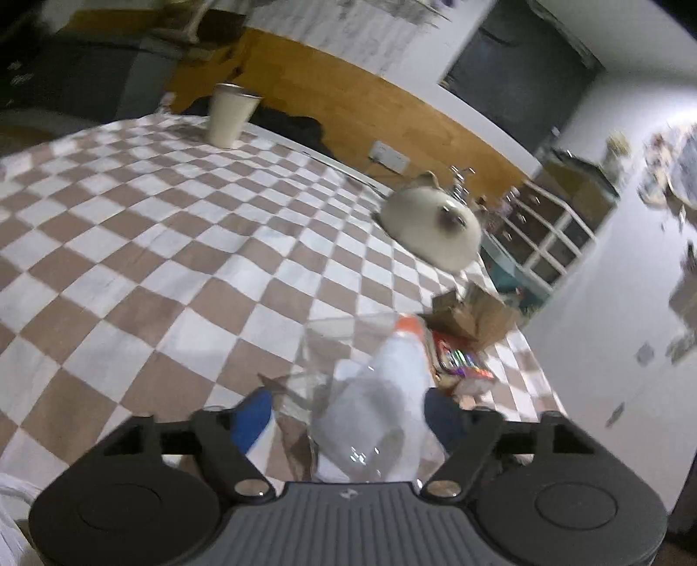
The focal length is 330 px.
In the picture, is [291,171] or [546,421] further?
[291,171]

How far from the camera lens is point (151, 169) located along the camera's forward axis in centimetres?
29.8

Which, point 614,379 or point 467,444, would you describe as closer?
point 467,444

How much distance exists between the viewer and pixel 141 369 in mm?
141

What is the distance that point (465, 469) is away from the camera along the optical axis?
0.07m

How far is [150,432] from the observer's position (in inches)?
2.96

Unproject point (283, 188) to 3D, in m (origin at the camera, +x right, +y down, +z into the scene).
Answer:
(-0.091, -0.184, 0.429)

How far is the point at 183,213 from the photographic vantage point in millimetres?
266

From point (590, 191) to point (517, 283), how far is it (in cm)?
44.8

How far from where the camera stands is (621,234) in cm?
81.0

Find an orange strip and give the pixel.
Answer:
(410,325)

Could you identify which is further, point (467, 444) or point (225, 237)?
point (225, 237)

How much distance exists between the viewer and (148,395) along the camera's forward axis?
134mm

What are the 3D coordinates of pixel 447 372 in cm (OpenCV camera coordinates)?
(7.5, 4.0, 23.5)

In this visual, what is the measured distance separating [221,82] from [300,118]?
16.85 inches

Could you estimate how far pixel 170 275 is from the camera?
0.658 ft

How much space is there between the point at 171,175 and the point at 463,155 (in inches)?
53.36

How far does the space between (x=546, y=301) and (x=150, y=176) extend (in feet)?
4.18
